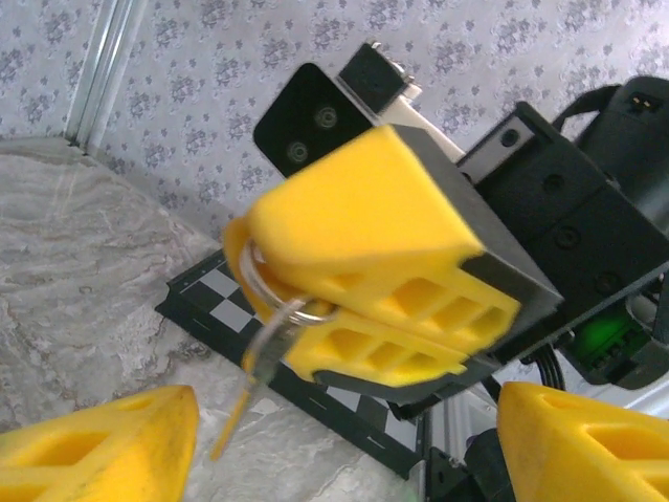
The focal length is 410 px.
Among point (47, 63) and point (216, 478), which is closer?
point (216, 478)

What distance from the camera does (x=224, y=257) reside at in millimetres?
574

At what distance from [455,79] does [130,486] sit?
588 millimetres

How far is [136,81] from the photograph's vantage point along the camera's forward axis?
2.100 ft

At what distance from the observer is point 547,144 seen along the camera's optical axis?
0.343 ft

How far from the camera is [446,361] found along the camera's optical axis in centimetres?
9.2

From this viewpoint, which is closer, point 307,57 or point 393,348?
point 393,348

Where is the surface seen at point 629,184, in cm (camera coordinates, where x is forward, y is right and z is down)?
(15.0, 10.8, -2.4)

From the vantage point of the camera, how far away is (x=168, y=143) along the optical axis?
661 mm

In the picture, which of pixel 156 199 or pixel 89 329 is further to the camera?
pixel 156 199

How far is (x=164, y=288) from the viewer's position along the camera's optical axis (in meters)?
0.519

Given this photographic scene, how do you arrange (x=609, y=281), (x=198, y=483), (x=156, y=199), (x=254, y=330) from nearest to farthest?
(x=609, y=281) → (x=198, y=483) → (x=254, y=330) → (x=156, y=199)

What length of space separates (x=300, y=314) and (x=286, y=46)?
59.8 centimetres

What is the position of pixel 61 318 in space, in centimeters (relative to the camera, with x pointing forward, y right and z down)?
(40.3, -27.2, 6.7)

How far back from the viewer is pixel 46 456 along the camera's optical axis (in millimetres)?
68

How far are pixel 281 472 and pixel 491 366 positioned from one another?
0.351m

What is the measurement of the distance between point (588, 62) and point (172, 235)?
617 millimetres

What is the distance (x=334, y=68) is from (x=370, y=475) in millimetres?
514

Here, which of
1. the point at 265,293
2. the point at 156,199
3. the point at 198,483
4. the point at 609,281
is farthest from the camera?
the point at 156,199

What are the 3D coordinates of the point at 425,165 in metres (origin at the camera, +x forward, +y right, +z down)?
(0.076, 0.017, -0.016)

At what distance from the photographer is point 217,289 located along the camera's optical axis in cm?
50.7

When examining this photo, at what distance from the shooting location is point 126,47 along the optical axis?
62.5cm

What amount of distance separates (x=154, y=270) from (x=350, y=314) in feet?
1.718
